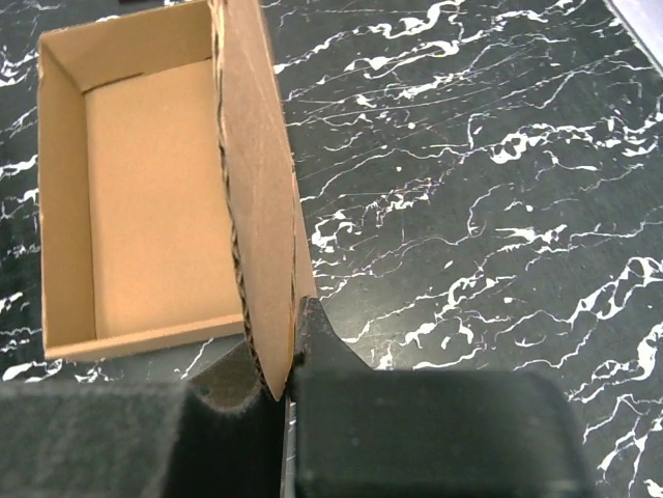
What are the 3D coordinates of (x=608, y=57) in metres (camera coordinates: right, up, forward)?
(0.284, 0.196, 0.466)

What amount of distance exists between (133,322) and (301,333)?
28.8cm

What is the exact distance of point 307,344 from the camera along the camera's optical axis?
0.10 meters

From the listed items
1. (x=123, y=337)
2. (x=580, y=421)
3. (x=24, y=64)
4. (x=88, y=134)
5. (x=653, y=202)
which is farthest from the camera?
(x=24, y=64)

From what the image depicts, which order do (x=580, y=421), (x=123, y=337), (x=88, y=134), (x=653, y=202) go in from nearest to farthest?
(x=123, y=337)
(x=580, y=421)
(x=88, y=134)
(x=653, y=202)

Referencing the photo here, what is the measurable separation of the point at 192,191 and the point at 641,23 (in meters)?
0.49

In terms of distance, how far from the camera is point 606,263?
406mm

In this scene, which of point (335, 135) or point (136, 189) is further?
point (335, 135)

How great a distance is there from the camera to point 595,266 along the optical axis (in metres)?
0.41

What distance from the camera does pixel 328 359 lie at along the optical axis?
0.296ft

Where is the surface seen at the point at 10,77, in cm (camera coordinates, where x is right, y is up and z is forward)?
(-34.1, 18.2, 46.5)

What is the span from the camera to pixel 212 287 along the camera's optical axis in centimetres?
35.5

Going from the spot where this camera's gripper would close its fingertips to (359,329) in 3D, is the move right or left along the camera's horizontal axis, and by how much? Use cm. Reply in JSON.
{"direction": "right", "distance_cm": 3.6}

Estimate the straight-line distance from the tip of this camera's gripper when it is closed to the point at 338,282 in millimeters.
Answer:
253

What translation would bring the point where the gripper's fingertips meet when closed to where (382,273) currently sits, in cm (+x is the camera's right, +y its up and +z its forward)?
(5.7, -0.3, 25.5)

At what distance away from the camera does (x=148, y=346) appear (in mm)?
327

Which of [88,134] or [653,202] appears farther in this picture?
[653,202]

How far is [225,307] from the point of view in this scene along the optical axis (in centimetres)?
35.1

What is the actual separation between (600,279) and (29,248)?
1.717 ft

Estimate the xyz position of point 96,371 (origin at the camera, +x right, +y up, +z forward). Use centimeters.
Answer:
(-20.4, -10.6, 38.0)

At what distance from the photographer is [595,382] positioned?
1.237 feet

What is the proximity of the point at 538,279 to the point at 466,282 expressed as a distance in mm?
64

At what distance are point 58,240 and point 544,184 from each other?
1.374 feet

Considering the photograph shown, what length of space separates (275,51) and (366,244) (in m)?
0.23

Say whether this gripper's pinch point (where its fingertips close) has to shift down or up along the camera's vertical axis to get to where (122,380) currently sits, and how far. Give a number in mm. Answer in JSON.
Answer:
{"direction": "down", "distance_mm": 94}

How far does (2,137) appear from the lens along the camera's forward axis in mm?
445

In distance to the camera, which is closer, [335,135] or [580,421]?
[580,421]
